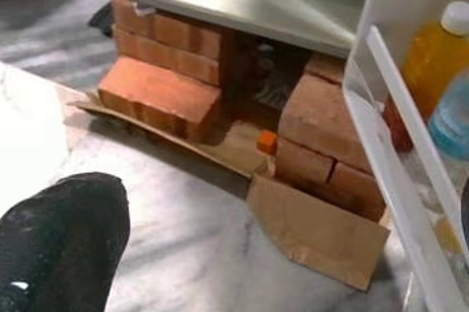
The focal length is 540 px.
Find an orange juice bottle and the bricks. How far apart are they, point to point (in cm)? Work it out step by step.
Orange juice bottle: at (431, 67), depth ≈ 50.2 cm
Bricks: at (165, 77), depth ≈ 93.8 cm
Difference across the image ≈ 33.6 cm
Depth difference = 93.8 - 50.2 = 43.6 cm
Distance = √(difference across the image² + depth difference²) = √(33.6² + 43.6²) = 55.0 cm
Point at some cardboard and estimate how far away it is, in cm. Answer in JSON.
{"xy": [319, 234], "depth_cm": 83.4}
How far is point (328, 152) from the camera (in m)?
0.794
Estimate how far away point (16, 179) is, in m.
0.892
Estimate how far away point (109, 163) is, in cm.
92.7
